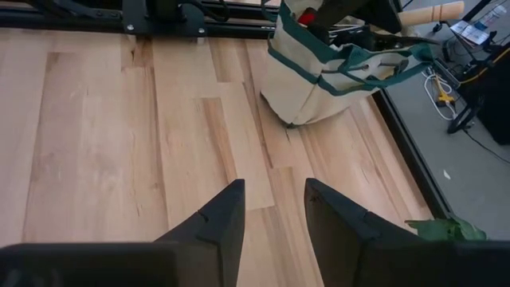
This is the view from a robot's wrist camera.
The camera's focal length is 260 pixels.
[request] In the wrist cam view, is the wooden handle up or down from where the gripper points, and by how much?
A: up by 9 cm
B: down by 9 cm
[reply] A
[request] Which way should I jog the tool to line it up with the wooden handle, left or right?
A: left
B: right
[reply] B
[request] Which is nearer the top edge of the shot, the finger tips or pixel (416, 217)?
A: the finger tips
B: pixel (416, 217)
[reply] A
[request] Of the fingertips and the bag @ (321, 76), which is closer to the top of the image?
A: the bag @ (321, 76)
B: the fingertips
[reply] A
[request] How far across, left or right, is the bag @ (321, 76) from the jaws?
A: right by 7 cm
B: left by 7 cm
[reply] A
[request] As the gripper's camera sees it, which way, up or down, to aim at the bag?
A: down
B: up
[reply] B
